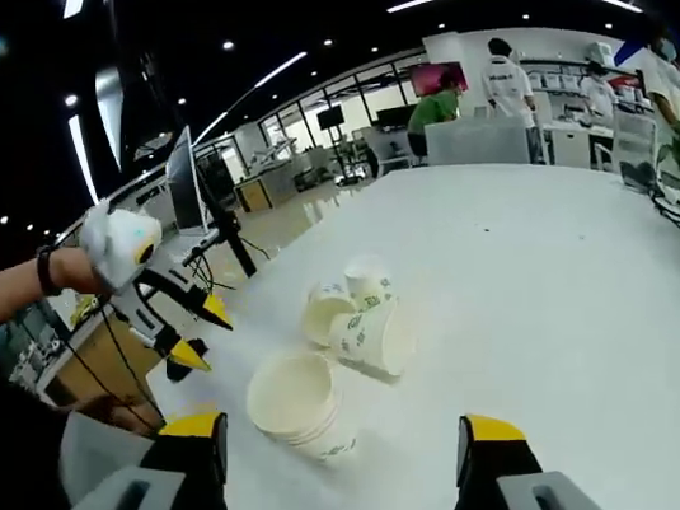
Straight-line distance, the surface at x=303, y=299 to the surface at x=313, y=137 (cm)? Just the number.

583.7

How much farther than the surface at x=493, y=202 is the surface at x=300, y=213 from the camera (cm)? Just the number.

337.3

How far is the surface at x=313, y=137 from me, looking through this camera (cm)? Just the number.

561.2

